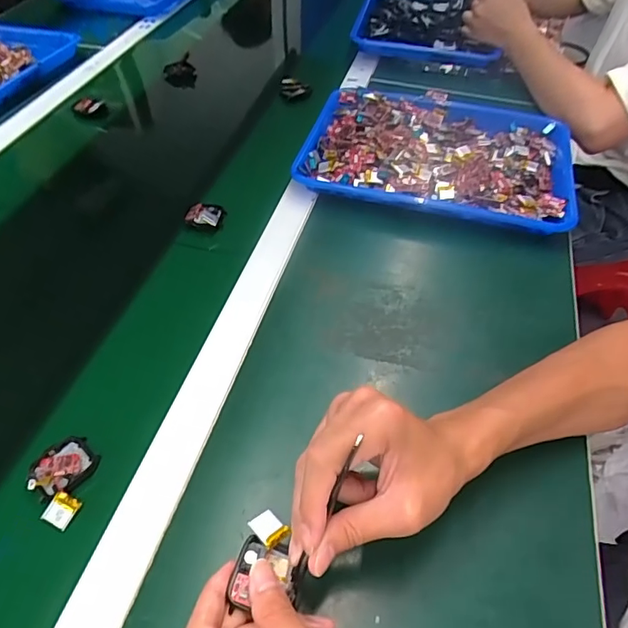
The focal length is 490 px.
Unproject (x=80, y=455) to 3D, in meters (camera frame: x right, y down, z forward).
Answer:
(-0.182, 0.110, 0.386)

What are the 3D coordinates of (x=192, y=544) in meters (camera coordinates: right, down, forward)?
(-0.085, 0.162, 0.348)

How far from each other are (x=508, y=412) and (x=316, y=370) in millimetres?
166

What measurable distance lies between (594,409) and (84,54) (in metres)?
0.980

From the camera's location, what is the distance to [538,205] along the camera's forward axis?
57.3 centimetres

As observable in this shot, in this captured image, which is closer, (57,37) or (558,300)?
(558,300)

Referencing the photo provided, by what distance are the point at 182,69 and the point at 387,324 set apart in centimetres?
61.6

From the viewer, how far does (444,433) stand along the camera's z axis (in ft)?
1.085

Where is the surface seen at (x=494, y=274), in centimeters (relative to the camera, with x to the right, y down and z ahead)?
(19.2, -4.2, 52.6)

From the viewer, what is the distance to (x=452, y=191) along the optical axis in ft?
1.875

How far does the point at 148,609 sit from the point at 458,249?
450 mm

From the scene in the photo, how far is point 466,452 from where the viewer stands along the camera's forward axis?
330mm

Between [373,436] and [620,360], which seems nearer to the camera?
[373,436]

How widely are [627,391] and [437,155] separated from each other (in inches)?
14.88

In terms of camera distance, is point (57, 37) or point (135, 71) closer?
point (57, 37)

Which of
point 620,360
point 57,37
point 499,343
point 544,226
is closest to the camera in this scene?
point 620,360

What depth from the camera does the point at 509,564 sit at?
1.121ft

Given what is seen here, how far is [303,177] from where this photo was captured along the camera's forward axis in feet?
1.919

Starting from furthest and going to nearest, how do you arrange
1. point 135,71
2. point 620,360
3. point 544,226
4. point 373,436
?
point 135,71 > point 544,226 > point 620,360 > point 373,436

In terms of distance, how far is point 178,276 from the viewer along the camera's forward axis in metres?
0.552

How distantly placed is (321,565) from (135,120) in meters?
2.196

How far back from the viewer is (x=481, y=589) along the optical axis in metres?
0.330

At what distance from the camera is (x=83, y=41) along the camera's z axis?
0.873 m
